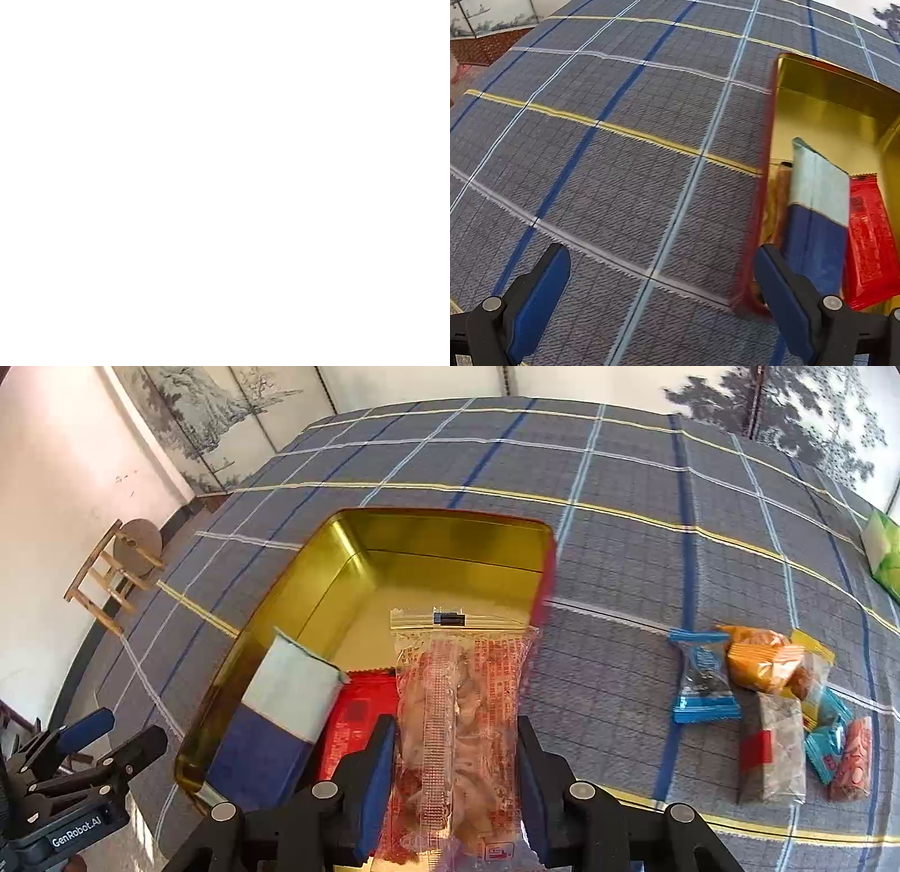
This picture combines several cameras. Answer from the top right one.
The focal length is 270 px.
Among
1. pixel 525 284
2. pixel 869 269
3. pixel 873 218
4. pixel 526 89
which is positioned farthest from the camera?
pixel 526 89

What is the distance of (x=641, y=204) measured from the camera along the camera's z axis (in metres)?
0.210

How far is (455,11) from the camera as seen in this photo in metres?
0.932

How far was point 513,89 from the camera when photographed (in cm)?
29.5

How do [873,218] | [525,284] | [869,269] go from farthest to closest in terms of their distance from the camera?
1. [873,218]
2. [869,269]
3. [525,284]

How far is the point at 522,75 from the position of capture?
0.310 meters

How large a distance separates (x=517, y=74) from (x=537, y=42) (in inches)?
3.47

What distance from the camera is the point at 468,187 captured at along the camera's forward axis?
21.9cm

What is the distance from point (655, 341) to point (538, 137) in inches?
8.49

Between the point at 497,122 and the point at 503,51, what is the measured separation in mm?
1365

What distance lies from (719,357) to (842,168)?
0.640ft

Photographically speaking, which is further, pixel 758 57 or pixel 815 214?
pixel 758 57

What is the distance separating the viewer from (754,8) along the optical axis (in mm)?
397

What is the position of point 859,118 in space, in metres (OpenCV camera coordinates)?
(0.213, -0.071, 0.255)

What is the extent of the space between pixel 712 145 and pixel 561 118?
15.5 cm

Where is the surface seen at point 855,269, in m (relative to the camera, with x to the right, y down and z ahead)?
(0.133, 0.064, 0.163)

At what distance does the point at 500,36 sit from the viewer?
43.06 inches

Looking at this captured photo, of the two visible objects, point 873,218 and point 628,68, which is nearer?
point 873,218

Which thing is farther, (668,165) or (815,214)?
(668,165)

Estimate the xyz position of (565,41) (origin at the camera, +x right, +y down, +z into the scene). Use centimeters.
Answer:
(-16.2, -21.2, 34.8)

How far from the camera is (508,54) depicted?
0.347 m

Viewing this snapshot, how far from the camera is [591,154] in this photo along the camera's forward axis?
0.774ft

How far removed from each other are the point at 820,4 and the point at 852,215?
1.681ft
